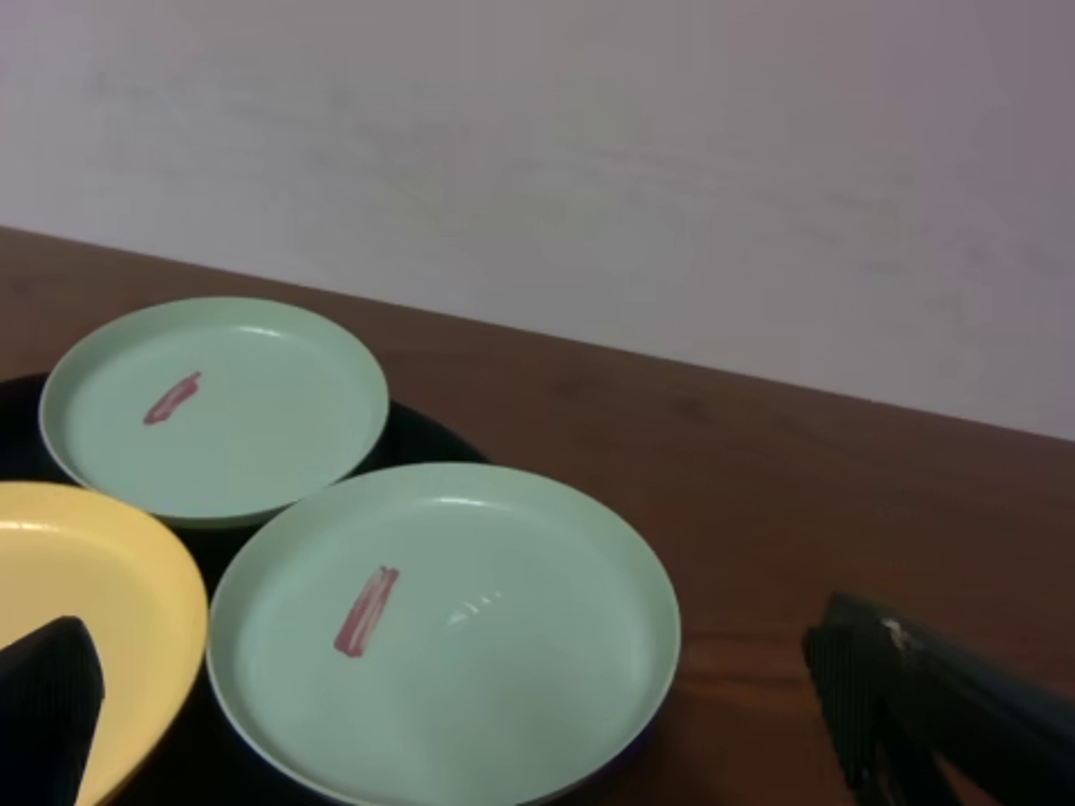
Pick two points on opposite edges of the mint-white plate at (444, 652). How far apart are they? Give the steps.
Physical span ≈ 18.4 cm
Edges: (211, 634), (679, 634)
Apparent span = 679 - 211 = 468 px
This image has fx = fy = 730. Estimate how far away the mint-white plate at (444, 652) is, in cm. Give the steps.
Depth = focal length * physical span / apparent span = 730 * 18.4 / 468 = 28.7 cm
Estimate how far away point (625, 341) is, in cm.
61.3
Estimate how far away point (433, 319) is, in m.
0.62
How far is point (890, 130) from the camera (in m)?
0.50
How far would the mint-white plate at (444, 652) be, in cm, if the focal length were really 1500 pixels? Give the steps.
Depth = focal length * physical span / apparent span = 1500 * 18.4 / 468 = 59.0 cm
